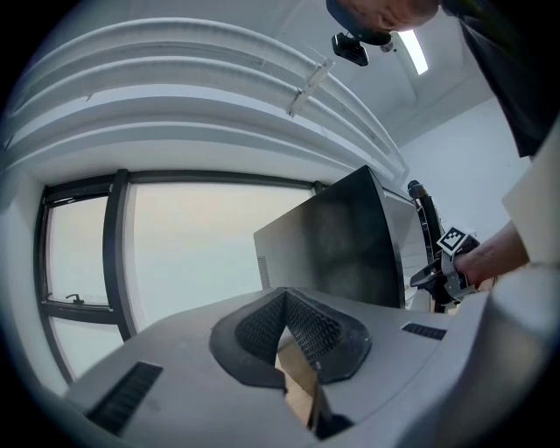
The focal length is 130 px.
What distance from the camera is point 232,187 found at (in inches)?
37.32

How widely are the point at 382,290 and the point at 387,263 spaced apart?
2.7cm

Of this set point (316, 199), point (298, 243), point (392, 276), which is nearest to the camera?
point (392, 276)

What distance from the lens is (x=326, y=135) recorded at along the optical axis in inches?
39.72

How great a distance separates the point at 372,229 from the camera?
11.0 centimetres

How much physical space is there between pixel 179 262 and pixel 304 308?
2.850ft

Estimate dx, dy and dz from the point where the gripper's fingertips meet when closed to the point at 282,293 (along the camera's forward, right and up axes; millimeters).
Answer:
(-12, -8, -2)

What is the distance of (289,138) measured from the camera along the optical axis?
0.94 metres

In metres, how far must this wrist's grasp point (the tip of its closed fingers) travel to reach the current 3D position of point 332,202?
0.10

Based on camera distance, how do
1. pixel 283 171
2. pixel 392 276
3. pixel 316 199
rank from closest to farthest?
pixel 392 276, pixel 316 199, pixel 283 171

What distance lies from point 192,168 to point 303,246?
96.0 cm

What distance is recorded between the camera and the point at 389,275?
3.75 inches

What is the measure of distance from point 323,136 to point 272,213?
81.2cm

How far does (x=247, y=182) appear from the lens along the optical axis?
1.01 m

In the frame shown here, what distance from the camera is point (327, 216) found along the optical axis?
15.6 cm

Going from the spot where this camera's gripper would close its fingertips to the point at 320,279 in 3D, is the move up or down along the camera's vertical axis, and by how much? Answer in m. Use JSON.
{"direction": "down", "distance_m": 0.023}

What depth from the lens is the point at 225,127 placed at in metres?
0.69

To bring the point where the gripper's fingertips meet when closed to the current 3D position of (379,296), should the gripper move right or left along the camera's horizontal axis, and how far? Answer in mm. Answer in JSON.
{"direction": "right", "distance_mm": 86}

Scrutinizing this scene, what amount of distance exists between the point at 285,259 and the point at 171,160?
92.2 centimetres

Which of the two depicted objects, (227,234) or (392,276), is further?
(227,234)

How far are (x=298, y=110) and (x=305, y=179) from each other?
675 millimetres

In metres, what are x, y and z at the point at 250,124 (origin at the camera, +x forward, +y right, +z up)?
(0.780, -0.216, 0.688)

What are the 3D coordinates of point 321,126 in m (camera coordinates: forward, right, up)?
(0.851, 0.301, 0.741)

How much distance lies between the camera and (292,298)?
3.73 inches

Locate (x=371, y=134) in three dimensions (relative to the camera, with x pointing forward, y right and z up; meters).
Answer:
(1.046, 0.915, 0.915)

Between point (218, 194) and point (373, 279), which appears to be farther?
point (218, 194)

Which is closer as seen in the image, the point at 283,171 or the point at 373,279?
the point at 373,279
